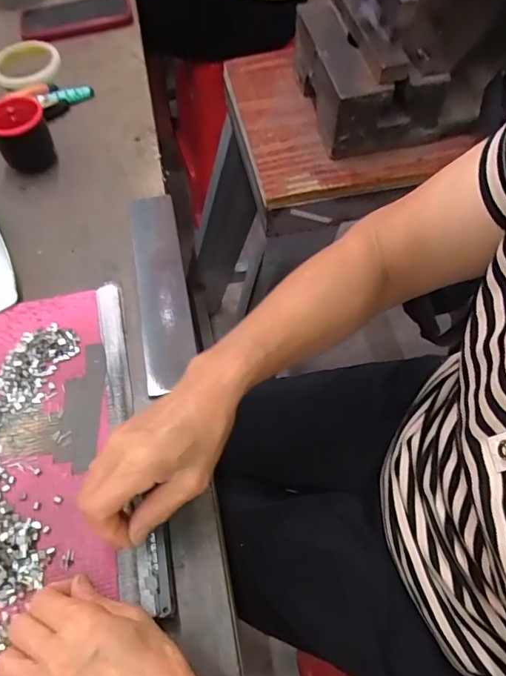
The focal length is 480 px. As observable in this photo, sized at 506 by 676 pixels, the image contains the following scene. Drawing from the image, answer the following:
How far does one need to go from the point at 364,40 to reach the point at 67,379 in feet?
1.73

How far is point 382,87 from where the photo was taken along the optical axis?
58.4cm

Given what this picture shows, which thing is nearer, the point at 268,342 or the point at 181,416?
the point at 181,416

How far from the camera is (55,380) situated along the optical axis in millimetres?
415

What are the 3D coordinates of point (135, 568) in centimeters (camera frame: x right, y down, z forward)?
(-8.8, 17.2, 33.3)

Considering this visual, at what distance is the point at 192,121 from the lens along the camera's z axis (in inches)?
56.13

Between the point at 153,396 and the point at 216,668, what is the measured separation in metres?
0.22

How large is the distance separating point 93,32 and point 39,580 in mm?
759

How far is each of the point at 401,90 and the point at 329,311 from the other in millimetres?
352

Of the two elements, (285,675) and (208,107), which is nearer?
(285,675)

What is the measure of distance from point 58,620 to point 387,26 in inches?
28.45

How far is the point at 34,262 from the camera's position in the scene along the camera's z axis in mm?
512

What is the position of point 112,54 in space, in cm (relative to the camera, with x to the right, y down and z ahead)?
(-20.4, -40.1, 71.9)

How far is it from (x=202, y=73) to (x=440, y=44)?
2.552 ft

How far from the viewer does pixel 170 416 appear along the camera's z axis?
30.4cm

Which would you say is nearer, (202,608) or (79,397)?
(202,608)

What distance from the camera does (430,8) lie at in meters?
0.57

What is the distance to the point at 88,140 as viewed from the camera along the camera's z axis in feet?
2.01

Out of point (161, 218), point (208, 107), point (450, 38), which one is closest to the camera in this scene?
point (161, 218)

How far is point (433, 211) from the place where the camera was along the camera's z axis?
37.6cm

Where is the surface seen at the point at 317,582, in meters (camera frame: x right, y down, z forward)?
(0.067, 0.259, 0.484)

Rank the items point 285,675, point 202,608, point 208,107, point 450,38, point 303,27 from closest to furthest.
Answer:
point 202,608, point 450,38, point 303,27, point 285,675, point 208,107

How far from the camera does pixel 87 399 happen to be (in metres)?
0.41
